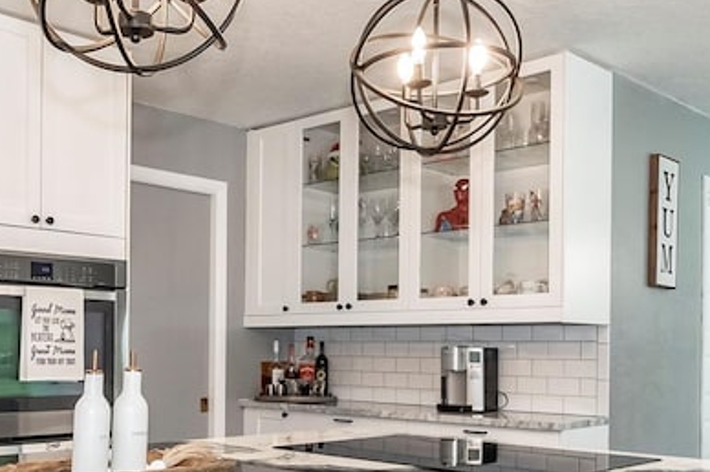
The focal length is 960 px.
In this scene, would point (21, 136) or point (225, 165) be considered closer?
point (21, 136)

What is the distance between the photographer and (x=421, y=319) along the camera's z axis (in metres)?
4.47

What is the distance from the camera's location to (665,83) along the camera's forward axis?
4.49m

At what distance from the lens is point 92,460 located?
154cm

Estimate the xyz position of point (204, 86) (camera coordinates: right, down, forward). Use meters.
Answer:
(-0.71, -0.70, 4.49)

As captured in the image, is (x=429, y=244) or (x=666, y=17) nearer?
(x=666, y=17)

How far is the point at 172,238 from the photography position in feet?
16.1

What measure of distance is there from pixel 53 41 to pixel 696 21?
271 cm

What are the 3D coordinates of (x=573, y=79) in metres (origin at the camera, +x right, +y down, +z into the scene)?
(0.89, -0.64, 4.04)

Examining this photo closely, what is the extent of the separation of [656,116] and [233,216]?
221 cm

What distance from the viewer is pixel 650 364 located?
4.52m

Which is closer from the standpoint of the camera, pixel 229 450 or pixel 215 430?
pixel 229 450

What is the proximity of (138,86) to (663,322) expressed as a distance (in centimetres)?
270

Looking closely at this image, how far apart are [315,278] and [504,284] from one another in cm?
119

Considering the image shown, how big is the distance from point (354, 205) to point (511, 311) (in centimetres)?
111

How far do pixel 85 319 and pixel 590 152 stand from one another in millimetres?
2192

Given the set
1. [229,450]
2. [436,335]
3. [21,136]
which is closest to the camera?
[229,450]

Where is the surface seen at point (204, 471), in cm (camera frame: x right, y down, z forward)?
(-25, 38, 155)

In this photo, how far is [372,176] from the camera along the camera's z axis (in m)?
4.84

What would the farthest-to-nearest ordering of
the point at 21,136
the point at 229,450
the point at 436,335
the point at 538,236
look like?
the point at 436,335 → the point at 538,236 → the point at 21,136 → the point at 229,450

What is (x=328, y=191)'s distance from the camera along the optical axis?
5.04 m

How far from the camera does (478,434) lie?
4.12 meters

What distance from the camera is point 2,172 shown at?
336 centimetres
